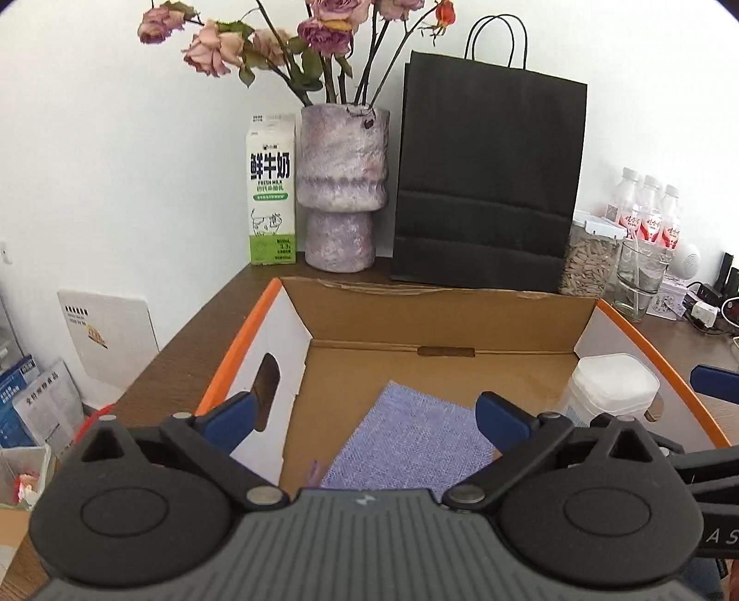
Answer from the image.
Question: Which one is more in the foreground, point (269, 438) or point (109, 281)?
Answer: point (269, 438)

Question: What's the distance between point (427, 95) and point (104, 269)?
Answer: ~82.3cm

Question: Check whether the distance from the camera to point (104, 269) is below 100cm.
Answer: yes

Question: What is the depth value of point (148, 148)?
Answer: ~54.1cm

